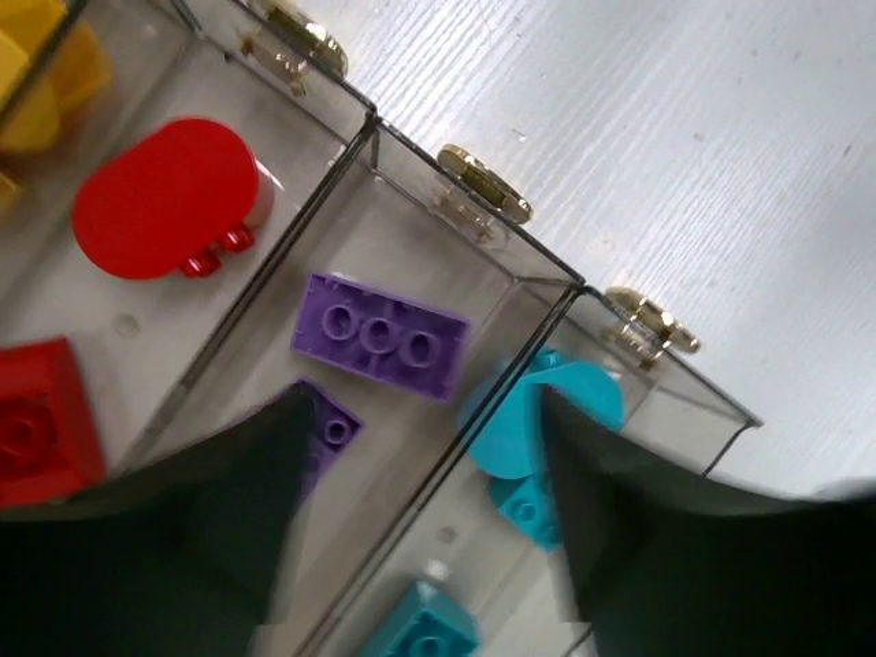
Q: Do you know how wide the purple lego at x=388, y=338 is?
A: 1.2 in
Q: What's the physical length of the purple lego at x=388, y=338?
A: 2.4 in
